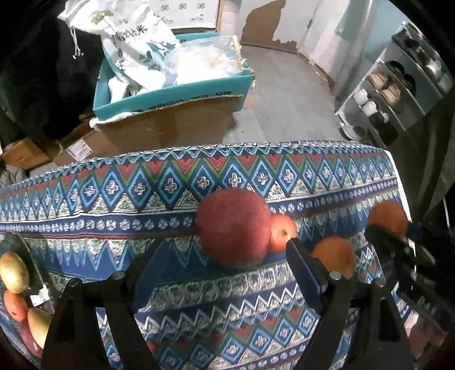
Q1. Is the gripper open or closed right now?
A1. The gripper looks open.

Q2. How wide does the hand have to open to take the big red apple near [234, 226]? Measure in cm. No need to be exact. Reply in plain English.
A2. Measured across, the big red apple near [234, 226] comes to 6 centimeters.

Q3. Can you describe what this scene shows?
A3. Several round red and orange fruits sit on a dark blue patterned cloth, with a bowl of more fruit at the left edge. Behind the cloth are a teal bin holding a white wire rack and a clear plastic bag, and a rack of shoes to the right. Dark gripper parts show at the lower right.

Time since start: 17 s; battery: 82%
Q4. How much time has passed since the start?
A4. 17 seconds have passed since the start.

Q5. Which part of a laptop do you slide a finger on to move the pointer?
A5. The touchpad.

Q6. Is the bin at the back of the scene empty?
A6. No, it has a white wire rack and a clear plastic bag in it.

